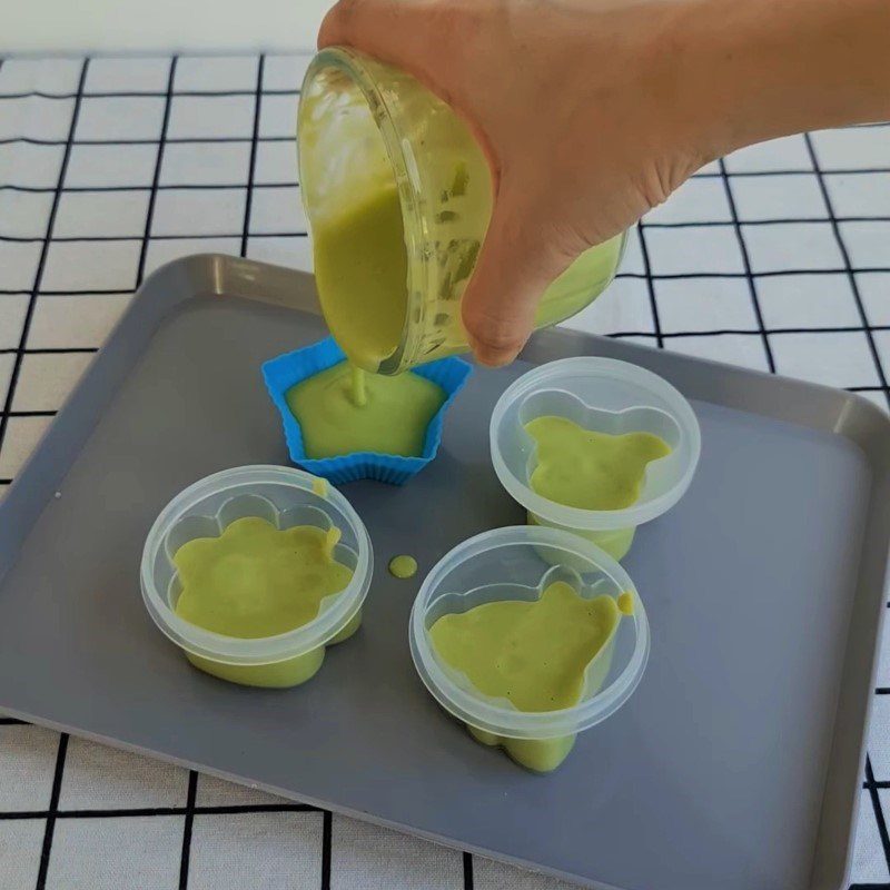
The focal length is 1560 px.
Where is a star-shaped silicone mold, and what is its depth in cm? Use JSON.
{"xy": [356, 460], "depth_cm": 54.5}
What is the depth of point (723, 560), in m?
0.548
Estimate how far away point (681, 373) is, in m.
0.593
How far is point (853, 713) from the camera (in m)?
0.510
